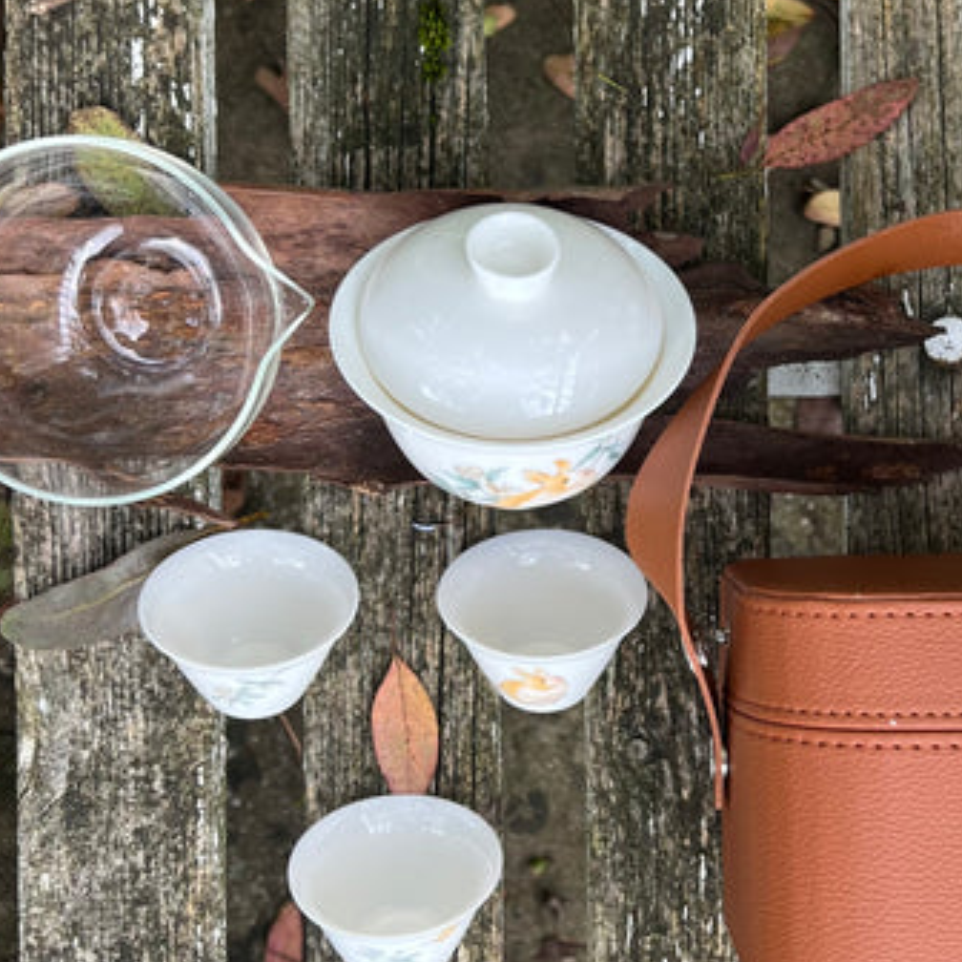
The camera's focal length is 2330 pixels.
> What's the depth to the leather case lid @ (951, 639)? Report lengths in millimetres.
635 mm
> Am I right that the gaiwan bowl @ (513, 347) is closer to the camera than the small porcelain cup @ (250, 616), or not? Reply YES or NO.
YES
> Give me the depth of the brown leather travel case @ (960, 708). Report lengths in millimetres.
638 mm
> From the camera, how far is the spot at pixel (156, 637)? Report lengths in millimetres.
689 mm
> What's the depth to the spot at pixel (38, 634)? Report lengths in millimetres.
698 mm
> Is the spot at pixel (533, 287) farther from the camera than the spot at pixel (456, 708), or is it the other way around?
the spot at pixel (456, 708)
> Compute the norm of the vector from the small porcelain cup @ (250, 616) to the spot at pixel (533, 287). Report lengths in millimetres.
164 mm
